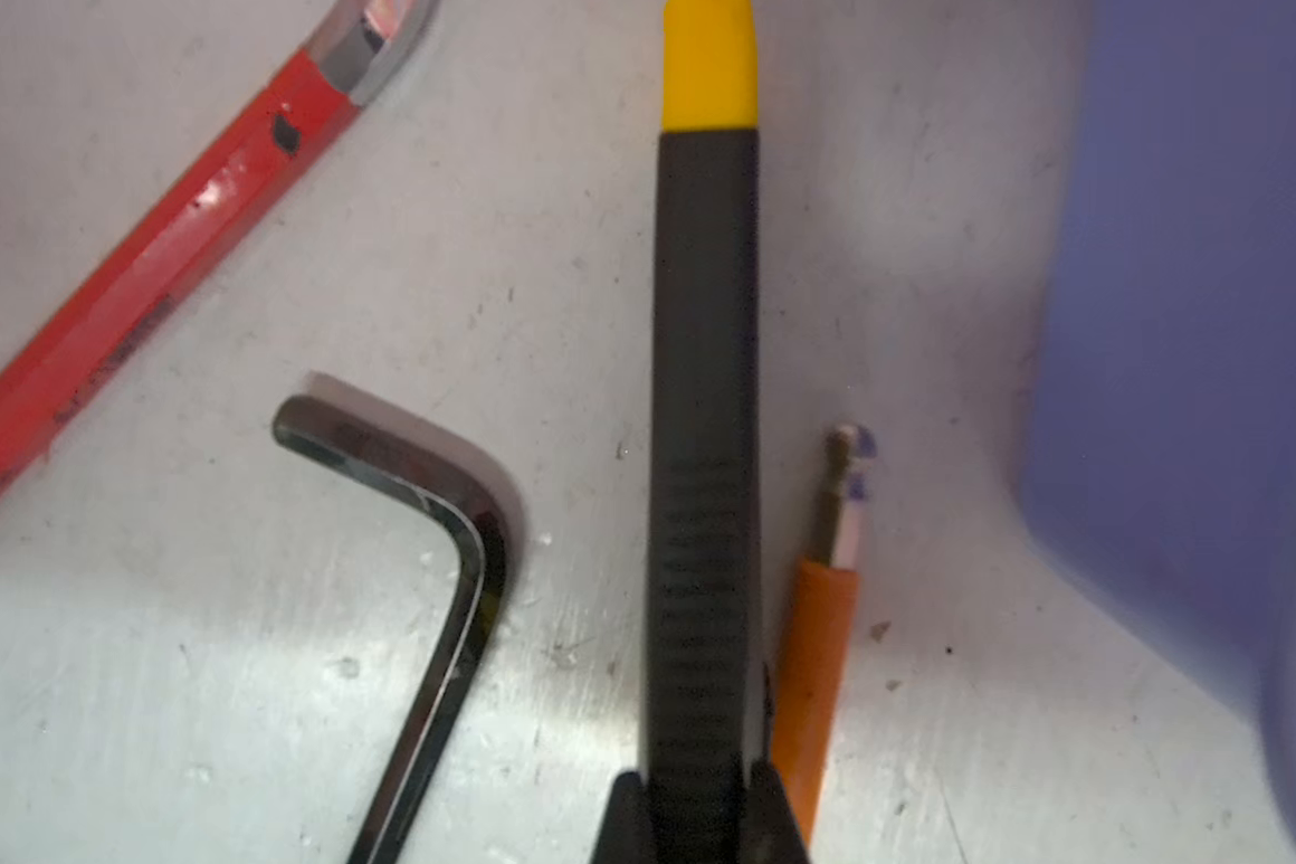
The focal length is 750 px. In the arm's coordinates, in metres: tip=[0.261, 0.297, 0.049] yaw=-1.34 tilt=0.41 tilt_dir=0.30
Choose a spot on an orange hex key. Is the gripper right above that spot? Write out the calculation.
Orange hex key: pixel (817, 680)
Going straight down, the gripper lands at: (679, 812)
Error right in the image ≈ 0.021 m
Error up in the image ≈ 0.003 m
Image right, in the arm's axes = (cos(yaw), sin(yaw)) = (cos(-1.34), sin(-1.34)) = (0.229, -0.973)
Image up, in the arm's axes = (-sin(yaw), cos(yaw)) = (0.973, 0.229)
Move = error right × image right + error up × image up = 0.021 × (0.229, -0.973) + 0.003 × (0.973, 0.229) = (0.008, -0.020) m
New position = tip + move = (0.261, 0.297) + (0.008, -0.020) = (0.269, 0.277) m
Distance to move = √(0.008² + (-0.020)²) = 0.022 m
Lined up (within 0.02 m)? 0.022 ≥ 0.02, so no
